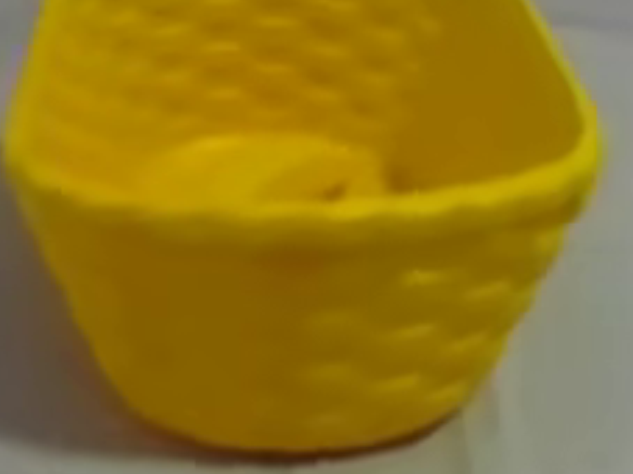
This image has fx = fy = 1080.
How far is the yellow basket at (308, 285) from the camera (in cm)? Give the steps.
Actual span ~ 17.9 cm
Opposite edges: (12, 185), (595, 185)
Apparent span = 595 - 12 = 583 px
Distance = focal length * actual span / apparent span = 1080 * 17.9 / 583 = 33.2 cm
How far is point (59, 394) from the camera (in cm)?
39.6
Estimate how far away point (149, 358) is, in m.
0.34
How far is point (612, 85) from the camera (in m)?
0.65
